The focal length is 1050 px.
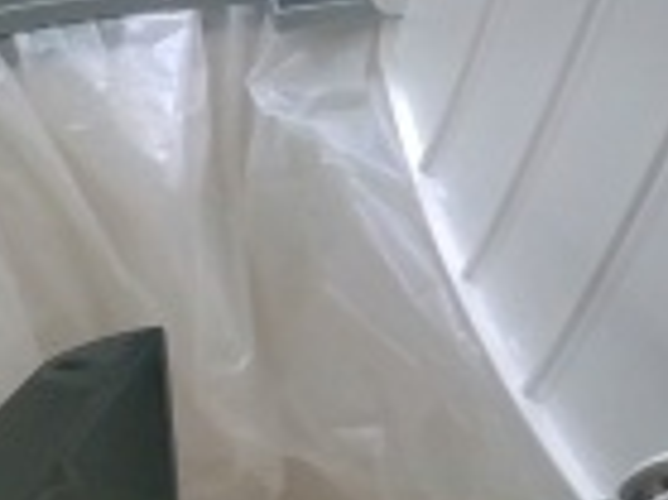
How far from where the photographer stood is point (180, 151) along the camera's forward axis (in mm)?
257

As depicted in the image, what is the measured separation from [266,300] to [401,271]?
0.225ft

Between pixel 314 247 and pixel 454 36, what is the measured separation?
2.87 inches

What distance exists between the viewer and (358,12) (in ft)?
0.808

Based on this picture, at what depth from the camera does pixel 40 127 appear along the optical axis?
0.251 m

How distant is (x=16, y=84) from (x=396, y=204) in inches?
3.56

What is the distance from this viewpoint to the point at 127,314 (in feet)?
0.916

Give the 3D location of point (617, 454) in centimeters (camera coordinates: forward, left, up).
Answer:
(16.1, -4.5, -3.2)

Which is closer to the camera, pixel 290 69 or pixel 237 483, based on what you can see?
pixel 290 69

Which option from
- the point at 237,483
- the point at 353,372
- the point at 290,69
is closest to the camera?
the point at 290,69

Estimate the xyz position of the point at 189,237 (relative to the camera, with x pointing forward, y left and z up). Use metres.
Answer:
(0.269, 0.036, 0.003)

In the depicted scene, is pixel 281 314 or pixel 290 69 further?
pixel 281 314

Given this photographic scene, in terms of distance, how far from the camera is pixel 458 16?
217 mm

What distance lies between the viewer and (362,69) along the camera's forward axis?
0.250 m

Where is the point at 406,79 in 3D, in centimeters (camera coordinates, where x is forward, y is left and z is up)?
(24.3, -1.7, 3.9)

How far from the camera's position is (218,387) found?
11.54 inches

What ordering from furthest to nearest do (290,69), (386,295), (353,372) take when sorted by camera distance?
1. (353,372)
2. (290,69)
3. (386,295)

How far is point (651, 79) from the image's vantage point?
6.08 inches

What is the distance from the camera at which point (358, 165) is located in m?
0.237

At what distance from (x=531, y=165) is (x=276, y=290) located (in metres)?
0.107

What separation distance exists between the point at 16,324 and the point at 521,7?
142 mm

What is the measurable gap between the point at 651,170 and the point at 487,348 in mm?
56
